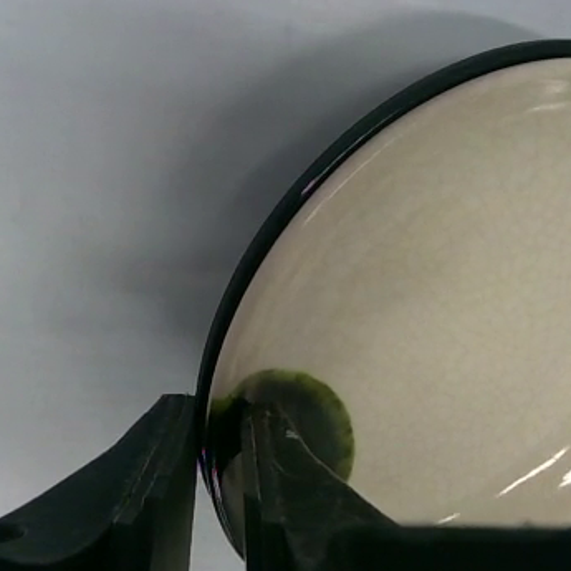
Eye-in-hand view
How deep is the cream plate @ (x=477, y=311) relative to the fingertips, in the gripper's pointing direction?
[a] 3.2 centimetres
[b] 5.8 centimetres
[a]

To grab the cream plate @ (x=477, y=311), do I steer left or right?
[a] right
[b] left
[a]

